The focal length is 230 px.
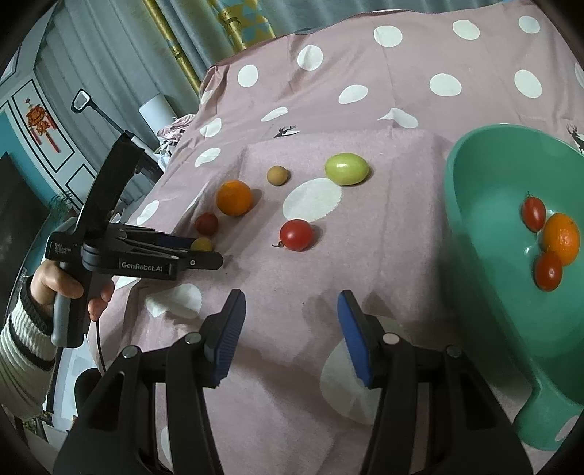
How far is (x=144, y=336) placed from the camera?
0.181m

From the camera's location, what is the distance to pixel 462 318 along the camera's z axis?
8.8cm

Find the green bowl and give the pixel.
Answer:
(485, 263)

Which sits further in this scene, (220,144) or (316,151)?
(220,144)

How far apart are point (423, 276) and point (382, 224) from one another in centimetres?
7.0

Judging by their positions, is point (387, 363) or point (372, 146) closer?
point (387, 363)

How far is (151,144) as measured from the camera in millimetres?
1296

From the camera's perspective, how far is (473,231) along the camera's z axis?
5.27 inches

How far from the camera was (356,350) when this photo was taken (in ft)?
0.263

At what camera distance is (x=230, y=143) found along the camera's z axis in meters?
0.468

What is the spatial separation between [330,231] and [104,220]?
0.648 ft

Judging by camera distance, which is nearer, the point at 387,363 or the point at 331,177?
the point at 387,363

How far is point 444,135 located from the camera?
226 mm

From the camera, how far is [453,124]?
23.5 centimetres

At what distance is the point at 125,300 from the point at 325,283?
0.287 m

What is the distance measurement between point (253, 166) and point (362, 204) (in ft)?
0.619

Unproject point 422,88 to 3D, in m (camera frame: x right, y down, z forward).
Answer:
(0.253, -0.294, 0.312)

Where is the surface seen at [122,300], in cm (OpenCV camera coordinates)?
(-25.7, 9.3, 25.4)
